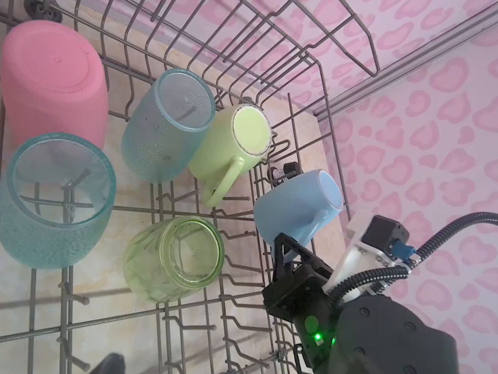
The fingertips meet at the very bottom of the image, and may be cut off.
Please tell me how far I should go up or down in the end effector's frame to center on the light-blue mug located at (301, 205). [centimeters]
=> In the gripper frame, the vertical correction needed to align with the light-blue mug located at (301, 205) is 5.9 cm down.
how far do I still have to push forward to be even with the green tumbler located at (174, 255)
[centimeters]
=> The gripper's remaining advance to be level with the green tumbler located at (174, 255) is 13.3 cm.
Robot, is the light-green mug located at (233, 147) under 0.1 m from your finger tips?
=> No.
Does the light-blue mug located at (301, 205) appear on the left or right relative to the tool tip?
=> To reach the light-blue mug located at (301, 205), the hand has to go right.
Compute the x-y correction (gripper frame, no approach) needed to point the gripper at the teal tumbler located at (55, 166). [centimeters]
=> In the gripper's own frame, pointing the fingers straight at the teal tumbler located at (55, 166) calls for a shift of 10.3 cm left and 3.9 cm up.
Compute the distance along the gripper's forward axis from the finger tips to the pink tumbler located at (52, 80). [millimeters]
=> The pink tumbler located at (52, 80) lies ahead of the gripper tips, along the gripper axis, by 140 mm.
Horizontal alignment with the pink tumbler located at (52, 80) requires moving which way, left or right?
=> Compared with the jaws, the pink tumbler located at (52, 80) is off to the left.
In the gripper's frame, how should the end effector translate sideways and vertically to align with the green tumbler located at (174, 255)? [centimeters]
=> In the gripper's frame, pointing the fingers straight at the green tumbler located at (174, 255) calls for a shift of 4.8 cm left and 4.7 cm down.
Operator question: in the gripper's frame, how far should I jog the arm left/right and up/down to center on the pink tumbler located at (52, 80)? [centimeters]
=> To center the pink tumbler located at (52, 80) on the tool axis, the gripper moves 11.8 cm left and 8.2 cm up.
